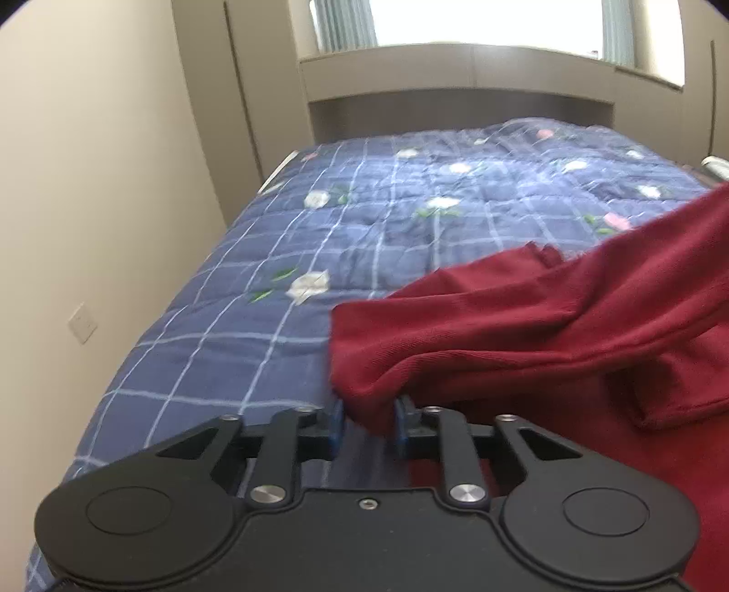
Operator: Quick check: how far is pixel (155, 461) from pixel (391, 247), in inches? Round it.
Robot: 13 in
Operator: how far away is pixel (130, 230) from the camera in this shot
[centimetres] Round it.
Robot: 98 cm
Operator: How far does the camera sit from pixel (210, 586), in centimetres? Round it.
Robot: 4 cm
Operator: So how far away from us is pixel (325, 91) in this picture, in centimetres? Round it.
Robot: 118 cm
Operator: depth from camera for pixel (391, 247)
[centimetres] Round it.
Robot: 37 cm
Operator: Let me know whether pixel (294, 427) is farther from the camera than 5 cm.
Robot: Yes
